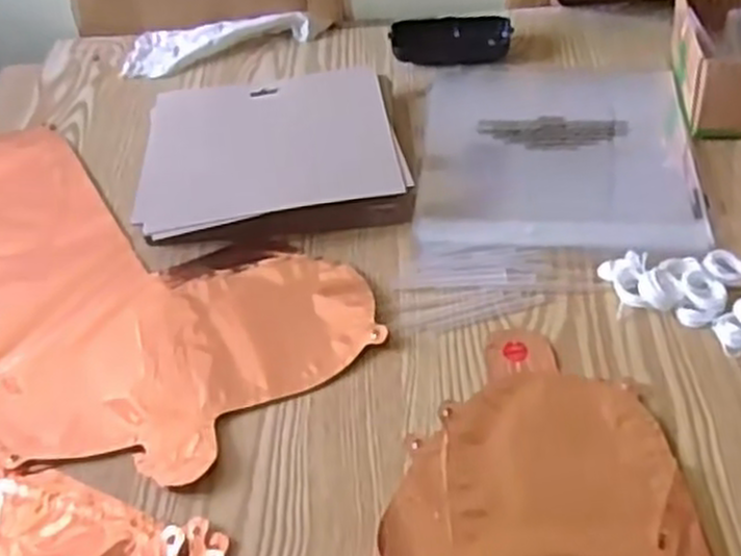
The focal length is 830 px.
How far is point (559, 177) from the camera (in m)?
0.638
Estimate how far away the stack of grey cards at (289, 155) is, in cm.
67.0
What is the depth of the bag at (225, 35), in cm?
83.2
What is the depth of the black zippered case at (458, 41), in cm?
77.7
